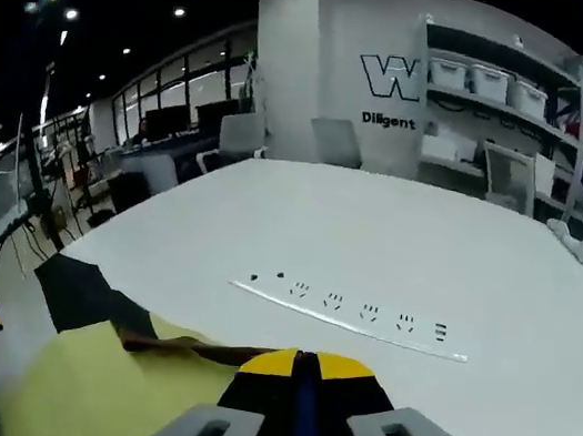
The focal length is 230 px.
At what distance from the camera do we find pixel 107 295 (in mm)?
239

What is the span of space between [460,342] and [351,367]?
19.1cm

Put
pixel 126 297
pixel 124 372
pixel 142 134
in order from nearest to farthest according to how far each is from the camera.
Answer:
pixel 124 372 → pixel 126 297 → pixel 142 134

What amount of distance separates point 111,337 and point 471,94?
196.6 cm

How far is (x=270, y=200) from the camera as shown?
1.706 feet

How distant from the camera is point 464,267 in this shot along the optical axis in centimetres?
28.4

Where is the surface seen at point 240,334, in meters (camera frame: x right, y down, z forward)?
(-0.051, 0.113, 0.206)

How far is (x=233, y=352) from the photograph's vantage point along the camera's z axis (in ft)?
0.547

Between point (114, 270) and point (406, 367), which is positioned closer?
point (406, 367)

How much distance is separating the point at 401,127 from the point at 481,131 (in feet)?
2.713

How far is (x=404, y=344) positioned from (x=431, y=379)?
0.157 feet

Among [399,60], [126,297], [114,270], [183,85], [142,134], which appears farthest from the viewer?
[183,85]

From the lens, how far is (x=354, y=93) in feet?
6.767

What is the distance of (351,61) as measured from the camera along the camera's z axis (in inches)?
76.09

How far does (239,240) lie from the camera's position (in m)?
0.368

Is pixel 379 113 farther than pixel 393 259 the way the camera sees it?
Yes

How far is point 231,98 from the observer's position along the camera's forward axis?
3.214 meters

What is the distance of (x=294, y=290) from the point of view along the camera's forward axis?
0.264 meters

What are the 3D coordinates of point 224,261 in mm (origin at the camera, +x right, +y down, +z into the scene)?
(-94, 59, 317)

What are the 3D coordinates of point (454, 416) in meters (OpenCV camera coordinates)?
(0.136, 0.161, 0.104)

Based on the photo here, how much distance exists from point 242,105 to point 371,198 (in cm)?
216.3

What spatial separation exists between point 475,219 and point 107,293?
2.444ft

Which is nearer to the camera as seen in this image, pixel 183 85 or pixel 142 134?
pixel 142 134
